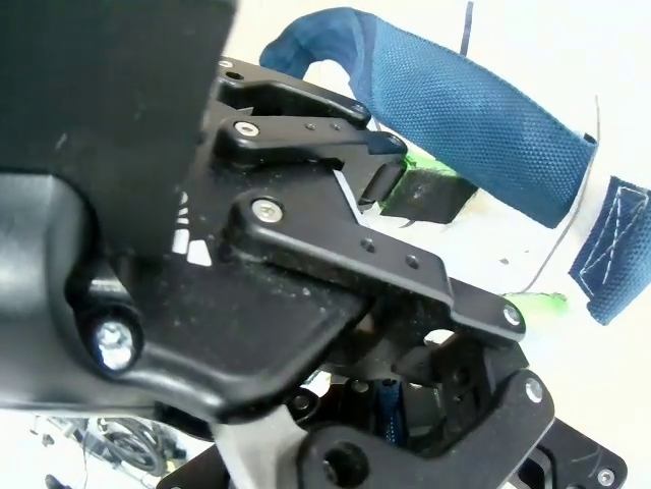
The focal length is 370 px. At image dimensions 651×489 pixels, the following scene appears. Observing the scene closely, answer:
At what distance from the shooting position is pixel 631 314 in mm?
314

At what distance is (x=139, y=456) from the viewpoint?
763mm

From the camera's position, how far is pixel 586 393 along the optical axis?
352mm

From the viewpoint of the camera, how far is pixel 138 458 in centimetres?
76.8

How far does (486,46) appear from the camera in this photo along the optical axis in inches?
10.25
